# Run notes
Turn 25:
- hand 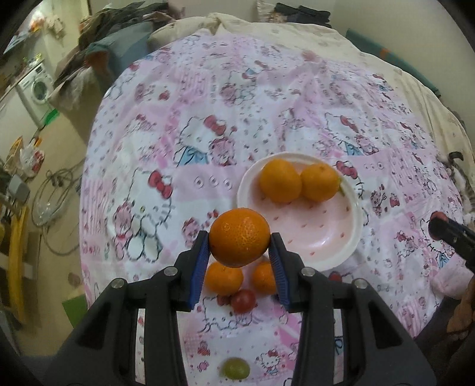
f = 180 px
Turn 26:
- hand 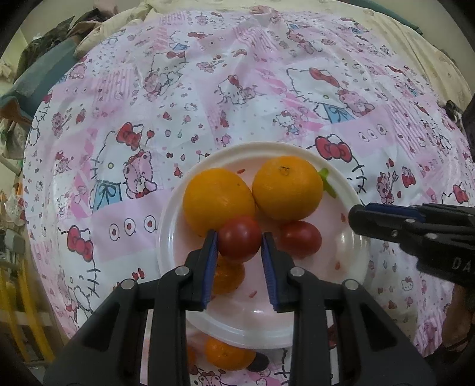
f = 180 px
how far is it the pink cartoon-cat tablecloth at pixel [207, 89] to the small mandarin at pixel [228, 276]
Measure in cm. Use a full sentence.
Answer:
The Euclidean distance from the pink cartoon-cat tablecloth at pixel [207, 89] to the small mandarin at pixel [228, 276] measures 23.5cm.
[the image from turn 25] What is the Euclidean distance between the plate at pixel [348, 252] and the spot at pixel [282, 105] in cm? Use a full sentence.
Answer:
The plate at pixel [348, 252] and the spot at pixel [282, 105] are 32.5cm apart.
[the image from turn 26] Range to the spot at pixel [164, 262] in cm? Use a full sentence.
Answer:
Seen from the camera, the spot at pixel [164, 262] lies at a depth of 14.3cm.
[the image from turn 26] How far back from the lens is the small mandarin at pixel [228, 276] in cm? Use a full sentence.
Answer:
The distance from the camera to the small mandarin at pixel [228, 276] is 12.9cm.
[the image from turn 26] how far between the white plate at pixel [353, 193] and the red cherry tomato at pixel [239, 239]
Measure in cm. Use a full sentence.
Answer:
The red cherry tomato at pixel [239, 239] lies at a distance from the white plate at pixel [353, 193] of about 12.8cm.
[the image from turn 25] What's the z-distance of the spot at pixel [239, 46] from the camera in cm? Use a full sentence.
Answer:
Measured from the camera, the spot at pixel [239, 46] is 50.3cm away.
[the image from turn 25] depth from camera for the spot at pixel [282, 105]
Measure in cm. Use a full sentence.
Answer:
The spot at pixel [282, 105] lies at roughly 37.3cm from the camera.
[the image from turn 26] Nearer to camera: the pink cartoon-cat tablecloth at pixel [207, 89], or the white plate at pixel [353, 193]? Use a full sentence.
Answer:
From the camera's viewpoint, the closer of the pink cartoon-cat tablecloth at pixel [207, 89] and the white plate at pixel [353, 193] is the white plate.
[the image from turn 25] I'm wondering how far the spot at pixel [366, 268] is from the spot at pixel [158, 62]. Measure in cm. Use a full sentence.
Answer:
The Euclidean distance from the spot at pixel [158, 62] to the spot at pixel [366, 268] measures 61.8cm.
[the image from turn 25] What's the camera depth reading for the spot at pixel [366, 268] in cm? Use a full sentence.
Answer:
The picture puts the spot at pixel [366, 268] at a depth of 20.3cm.
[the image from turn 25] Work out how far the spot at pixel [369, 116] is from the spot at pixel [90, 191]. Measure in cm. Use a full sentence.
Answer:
The spot at pixel [90, 191] lies at a distance from the spot at pixel [369, 116] of about 67.2cm.
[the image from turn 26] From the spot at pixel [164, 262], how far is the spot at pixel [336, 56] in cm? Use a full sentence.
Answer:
Between the spot at pixel [164, 262] and the spot at pixel [336, 56], the distance is 46.0cm.
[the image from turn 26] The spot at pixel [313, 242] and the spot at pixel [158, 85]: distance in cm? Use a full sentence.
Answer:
The Euclidean distance from the spot at pixel [313, 242] to the spot at pixel [158, 85] measures 33.4cm.
